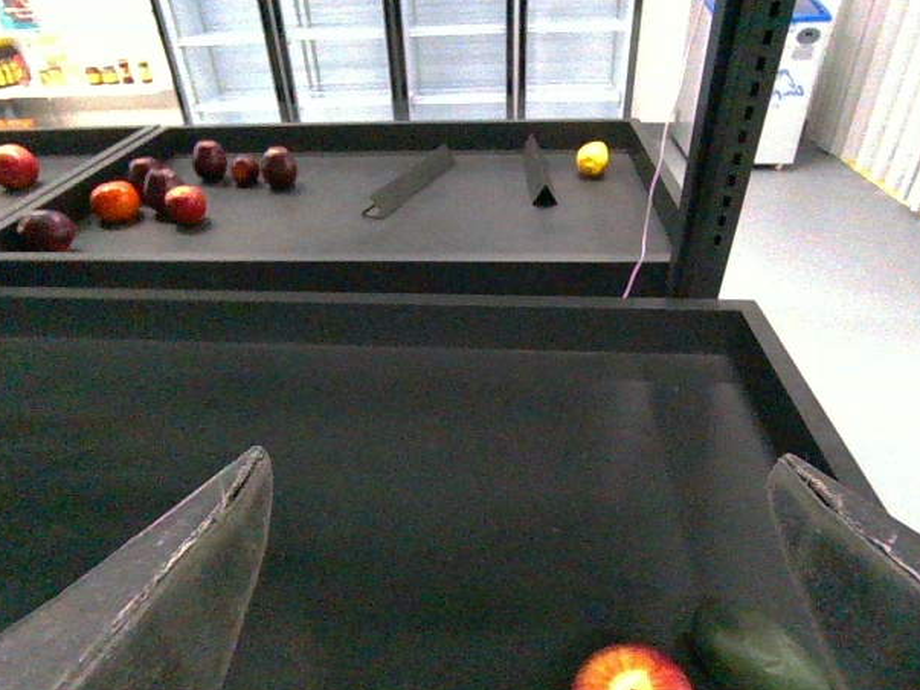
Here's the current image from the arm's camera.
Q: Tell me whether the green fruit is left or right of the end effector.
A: right
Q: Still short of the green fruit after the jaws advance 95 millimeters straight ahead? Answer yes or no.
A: yes
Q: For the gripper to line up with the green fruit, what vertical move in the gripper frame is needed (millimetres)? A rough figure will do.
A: 332 millimeters down
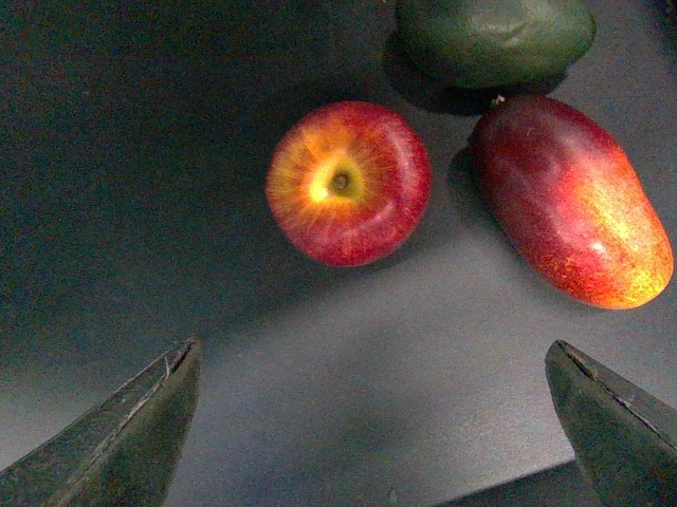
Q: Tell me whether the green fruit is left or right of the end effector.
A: right
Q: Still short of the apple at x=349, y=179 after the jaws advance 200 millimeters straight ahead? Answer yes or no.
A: no
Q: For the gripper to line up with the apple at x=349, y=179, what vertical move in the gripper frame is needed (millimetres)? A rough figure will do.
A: 8 millimeters up
